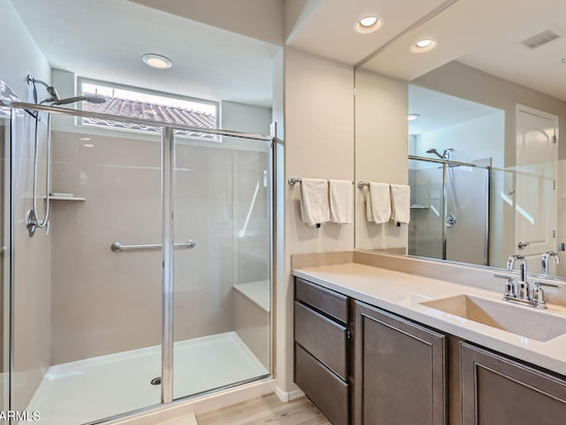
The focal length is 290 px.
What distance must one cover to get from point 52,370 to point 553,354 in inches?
120

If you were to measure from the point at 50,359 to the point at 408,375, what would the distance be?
263 centimetres

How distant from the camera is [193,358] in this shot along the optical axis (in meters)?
2.42

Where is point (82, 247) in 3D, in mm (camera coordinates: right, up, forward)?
(-1645, -290, 2477)

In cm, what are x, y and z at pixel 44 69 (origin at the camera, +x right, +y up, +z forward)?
(-177, 106, 227)

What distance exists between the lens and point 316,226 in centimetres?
211

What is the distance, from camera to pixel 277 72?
2.10 meters

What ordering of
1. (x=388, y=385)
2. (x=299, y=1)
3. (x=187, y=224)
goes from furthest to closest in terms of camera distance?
(x=187, y=224)
(x=299, y=1)
(x=388, y=385)

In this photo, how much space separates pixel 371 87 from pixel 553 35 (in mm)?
1076

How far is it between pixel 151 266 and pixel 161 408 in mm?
1202

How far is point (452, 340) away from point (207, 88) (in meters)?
2.72

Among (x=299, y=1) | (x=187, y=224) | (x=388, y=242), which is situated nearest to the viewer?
(x=299, y=1)

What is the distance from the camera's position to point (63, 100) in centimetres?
208

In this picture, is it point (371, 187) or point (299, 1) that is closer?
point (299, 1)

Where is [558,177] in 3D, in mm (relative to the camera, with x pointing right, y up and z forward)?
(1294, 165, 1317)

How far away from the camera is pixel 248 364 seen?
232 cm

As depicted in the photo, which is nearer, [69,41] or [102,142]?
[69,41]

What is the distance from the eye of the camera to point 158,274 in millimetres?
2699

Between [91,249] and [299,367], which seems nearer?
[299,367]

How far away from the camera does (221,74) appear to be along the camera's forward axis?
2479 millimetres

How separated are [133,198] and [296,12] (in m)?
1.96

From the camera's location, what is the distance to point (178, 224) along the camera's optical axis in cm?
243

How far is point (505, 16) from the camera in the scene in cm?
149
